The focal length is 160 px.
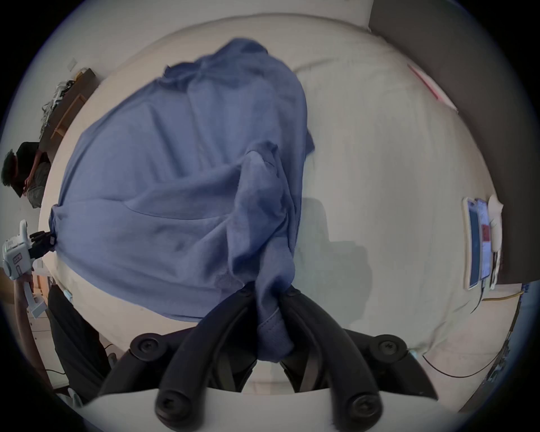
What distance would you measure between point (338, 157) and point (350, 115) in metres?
0.075

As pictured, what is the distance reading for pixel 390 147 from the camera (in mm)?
149

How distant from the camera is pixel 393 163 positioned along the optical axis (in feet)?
0.474

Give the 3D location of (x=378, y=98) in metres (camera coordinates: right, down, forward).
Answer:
(0.179, -0.193, 0.173)

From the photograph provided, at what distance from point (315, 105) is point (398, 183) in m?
0.139

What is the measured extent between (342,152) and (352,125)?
0.162ft

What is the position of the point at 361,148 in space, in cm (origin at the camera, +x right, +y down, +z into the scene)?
(10.3, -7.7, 15.1)

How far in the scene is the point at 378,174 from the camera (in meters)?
0.144

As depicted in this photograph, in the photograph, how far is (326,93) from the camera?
174 millimetres

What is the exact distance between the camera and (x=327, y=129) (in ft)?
0.520

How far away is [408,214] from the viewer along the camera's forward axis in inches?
5.27

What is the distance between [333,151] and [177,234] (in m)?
0.195

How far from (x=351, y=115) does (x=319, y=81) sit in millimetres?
84

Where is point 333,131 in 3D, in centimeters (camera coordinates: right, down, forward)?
(7.3, -9.8, 15.8)

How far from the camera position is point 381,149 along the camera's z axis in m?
0.149

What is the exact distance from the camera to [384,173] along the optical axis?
0.144 m

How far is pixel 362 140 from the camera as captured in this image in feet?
0.501
